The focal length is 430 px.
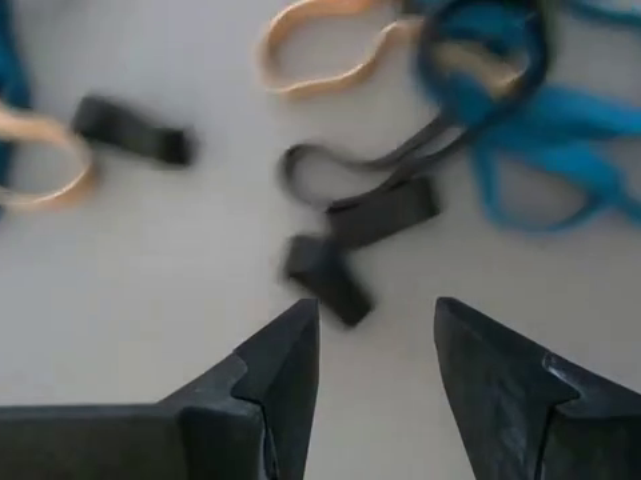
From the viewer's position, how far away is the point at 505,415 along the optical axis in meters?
0.07

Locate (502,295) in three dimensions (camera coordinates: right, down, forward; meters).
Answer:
(0.089, 0.027, 0.208)

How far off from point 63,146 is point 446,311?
21.4cm

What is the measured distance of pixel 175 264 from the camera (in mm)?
223

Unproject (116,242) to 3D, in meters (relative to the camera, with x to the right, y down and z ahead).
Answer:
(-0.105, 0.001, 0.226)

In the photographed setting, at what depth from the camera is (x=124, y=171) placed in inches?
8.79

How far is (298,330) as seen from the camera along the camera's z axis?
3.32 inches

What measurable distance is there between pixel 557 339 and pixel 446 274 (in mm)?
63

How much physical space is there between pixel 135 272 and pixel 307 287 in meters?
0.09

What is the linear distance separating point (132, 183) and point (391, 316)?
14.7 centimetres

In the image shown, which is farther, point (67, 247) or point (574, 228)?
point (67, 247)

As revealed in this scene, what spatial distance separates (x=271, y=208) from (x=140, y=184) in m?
0.07

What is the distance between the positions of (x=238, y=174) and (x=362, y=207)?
0.07 metres

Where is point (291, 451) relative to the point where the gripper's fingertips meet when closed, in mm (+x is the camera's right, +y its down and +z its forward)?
(-19, 17, -33)

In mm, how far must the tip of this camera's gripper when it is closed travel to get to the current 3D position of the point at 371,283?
106

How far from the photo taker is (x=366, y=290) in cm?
21.4

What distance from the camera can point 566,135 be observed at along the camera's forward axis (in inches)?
7.59

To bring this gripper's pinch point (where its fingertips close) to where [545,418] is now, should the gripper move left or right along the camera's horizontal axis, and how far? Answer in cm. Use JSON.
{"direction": "right", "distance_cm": 1.7}

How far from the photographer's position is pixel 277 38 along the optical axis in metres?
0.21

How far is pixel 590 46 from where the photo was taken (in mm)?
198

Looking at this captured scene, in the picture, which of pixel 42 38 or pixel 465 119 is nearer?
pixel 465 119

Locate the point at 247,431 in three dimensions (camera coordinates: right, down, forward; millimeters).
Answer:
(-9, 23, 51)

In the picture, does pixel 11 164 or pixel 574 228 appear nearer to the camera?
pixel 574 228

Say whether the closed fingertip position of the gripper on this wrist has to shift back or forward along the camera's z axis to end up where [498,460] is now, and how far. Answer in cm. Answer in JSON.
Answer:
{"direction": "back", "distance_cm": 3.7}

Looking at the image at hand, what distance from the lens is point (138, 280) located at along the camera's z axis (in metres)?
0.23
